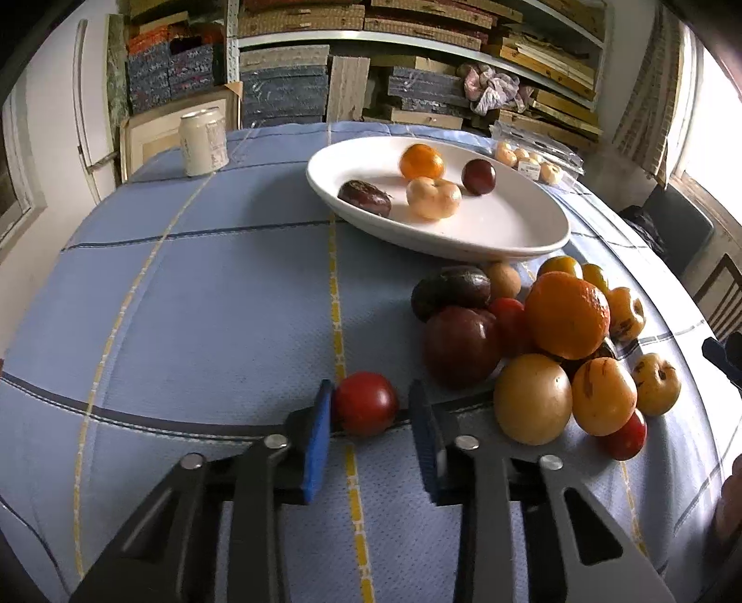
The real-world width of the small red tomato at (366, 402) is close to 2.6 cm.
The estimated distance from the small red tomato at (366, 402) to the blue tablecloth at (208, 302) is 12.0 cm.
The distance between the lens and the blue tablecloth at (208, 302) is 15.8 cm.
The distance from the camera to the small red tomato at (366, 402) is 10.6 cm.
